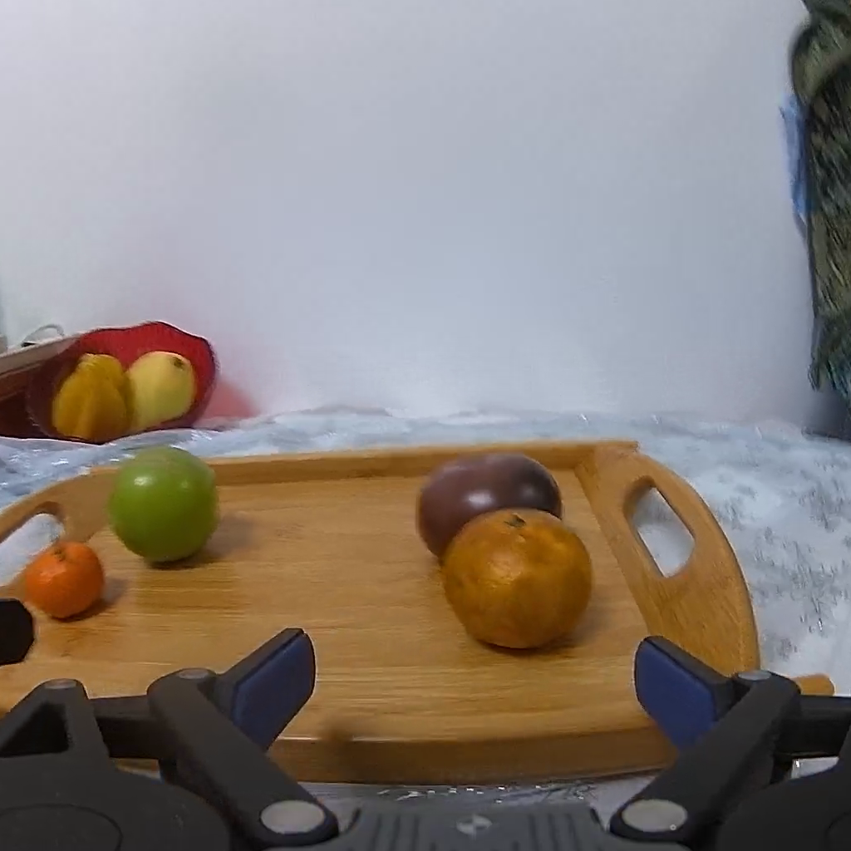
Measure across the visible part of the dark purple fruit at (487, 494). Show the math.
True size: about 6.1 cm
Endpoints: (417, 518), (549, 474)
Size in the image = sqrt((549 - 417)^2 + (518 - 474)^2) = 139 px
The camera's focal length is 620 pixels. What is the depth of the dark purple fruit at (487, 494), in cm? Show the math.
Depth = focal length * true size / size in the image = 620 * 6.1 / 139 = 27.2 cm
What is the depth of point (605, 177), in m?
0.636
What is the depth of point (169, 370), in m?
0.539
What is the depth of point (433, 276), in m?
0.685
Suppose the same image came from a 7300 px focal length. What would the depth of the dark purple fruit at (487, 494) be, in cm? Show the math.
Depth = focal length * true size / size in the image = 7300 * 6.1 / 139 = 320.4 cm
